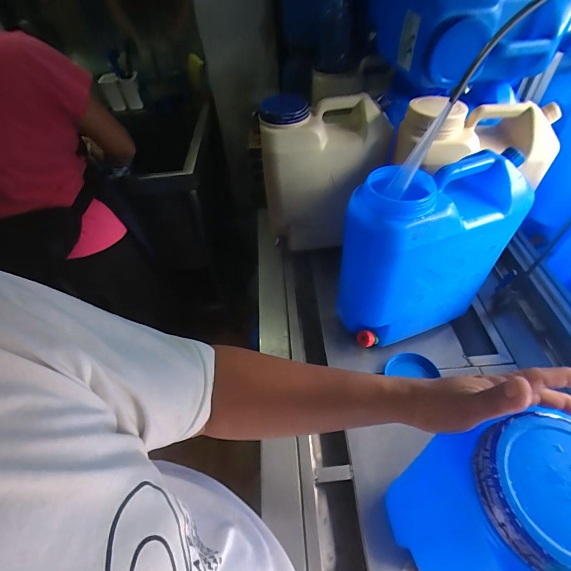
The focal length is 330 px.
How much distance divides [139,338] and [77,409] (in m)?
0.095

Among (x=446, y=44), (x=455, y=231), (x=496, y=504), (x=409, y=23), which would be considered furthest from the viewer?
(x=409, y=23)

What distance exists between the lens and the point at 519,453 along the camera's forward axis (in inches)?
10.84

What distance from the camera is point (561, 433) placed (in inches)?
11.15

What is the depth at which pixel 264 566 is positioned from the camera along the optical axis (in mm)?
303

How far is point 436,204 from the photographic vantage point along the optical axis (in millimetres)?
527

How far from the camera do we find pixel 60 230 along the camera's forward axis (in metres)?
0.765

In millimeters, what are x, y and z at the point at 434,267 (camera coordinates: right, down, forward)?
(267, -32, 593)

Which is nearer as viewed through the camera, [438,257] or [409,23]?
[438,257]

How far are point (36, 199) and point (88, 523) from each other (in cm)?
71.7

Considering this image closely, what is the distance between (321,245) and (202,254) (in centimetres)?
42.2

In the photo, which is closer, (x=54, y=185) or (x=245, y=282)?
(x=54, y=185)

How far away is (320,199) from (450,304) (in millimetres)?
434

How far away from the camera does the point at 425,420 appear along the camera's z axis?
0.956 ft

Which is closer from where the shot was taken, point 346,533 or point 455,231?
point 455,231

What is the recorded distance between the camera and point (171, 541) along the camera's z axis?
0.209 meters

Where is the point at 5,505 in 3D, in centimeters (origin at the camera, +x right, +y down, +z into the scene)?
(-12.2, 9.6, 14.4)

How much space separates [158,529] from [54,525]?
67 mm

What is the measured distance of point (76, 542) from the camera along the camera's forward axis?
0.531 ft

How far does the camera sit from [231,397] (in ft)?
1.082

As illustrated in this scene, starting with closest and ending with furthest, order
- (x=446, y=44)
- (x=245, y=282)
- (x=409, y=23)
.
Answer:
(x=446, y=44) < (x=409, y=23) < (x=245, y=282)

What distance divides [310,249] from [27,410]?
0.894 m

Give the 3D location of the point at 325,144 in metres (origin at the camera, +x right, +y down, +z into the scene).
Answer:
(0.096, -0.335, 0.781)
